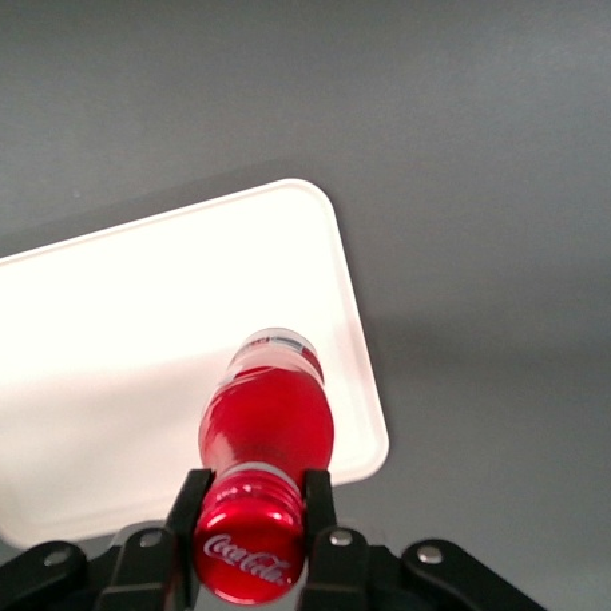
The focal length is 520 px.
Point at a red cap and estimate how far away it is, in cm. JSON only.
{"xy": [249, 531], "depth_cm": 12.6}
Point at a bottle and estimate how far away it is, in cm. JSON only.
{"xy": [268, 428], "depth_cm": 17.5}
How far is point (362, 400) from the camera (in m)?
0.46
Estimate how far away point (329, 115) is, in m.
0.41
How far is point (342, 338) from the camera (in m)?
0.45
